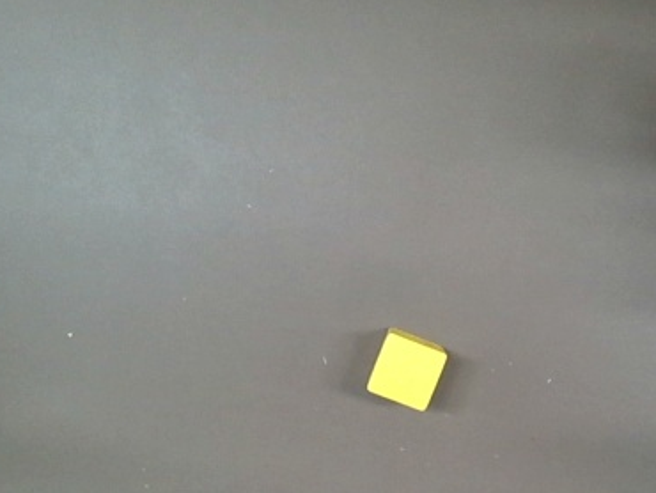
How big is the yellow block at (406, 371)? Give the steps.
Real size ≈ 5.2 cm
Opposite edges: (396, 400), (419, 339)
Apparent size = √((419 − 396)² + (400 − 339)²) = 65 px
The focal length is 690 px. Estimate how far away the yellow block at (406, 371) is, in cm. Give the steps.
Distance = focal length × real size ÷ apparent size = 690 × 5.2 ÷ 65 = 55.2 cm
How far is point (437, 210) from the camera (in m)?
0.570
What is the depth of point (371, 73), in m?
0.558
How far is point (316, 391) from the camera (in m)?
0.589
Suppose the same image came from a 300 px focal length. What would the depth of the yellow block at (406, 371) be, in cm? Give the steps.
Distance = focal length × real size ÷ apparent size = 300 × 5.2 ÷ 65 = 24.0 cm
